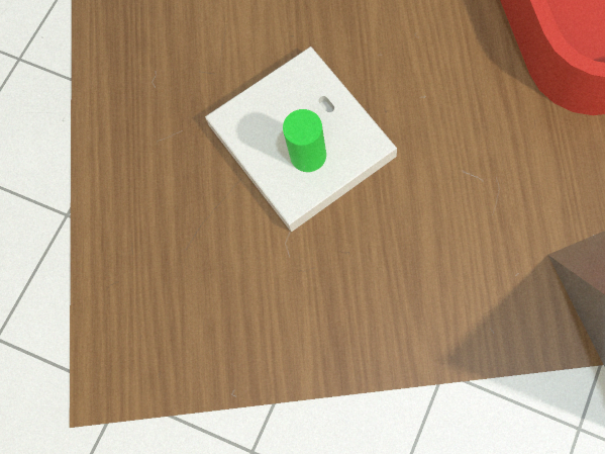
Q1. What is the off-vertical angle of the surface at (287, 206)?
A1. 90 degrees.

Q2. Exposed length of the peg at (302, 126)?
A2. 1.1 inches.

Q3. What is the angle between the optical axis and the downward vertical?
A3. 19 degrees.

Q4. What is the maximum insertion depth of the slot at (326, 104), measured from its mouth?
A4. 0.2 inches.

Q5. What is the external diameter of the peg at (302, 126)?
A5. 0.6 inches.

